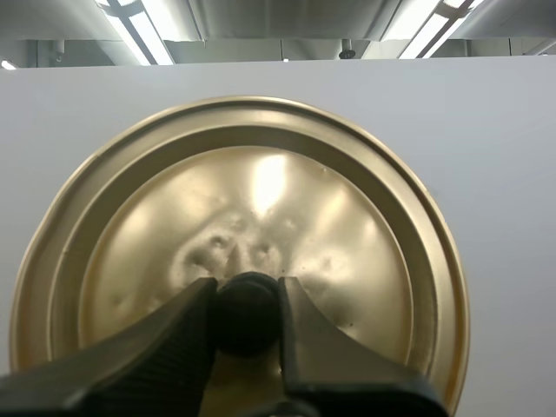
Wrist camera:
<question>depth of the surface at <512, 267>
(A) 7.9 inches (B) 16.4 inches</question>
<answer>(B) 16.4 inches</answer>
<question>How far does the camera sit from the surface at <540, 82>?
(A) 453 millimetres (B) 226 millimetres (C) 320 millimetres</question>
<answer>(A) 453 millimetres</answer>
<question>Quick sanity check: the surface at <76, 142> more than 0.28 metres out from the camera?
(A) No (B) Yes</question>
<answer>(B) Yes</answer>
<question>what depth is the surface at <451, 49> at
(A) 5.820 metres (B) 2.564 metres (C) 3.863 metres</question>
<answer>(B) 2.564 metres</answer>
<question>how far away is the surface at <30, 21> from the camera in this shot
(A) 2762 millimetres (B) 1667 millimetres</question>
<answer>(A) 2762 millimetres</answer>
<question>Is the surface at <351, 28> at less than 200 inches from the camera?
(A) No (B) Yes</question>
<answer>(B) Yes</answer>
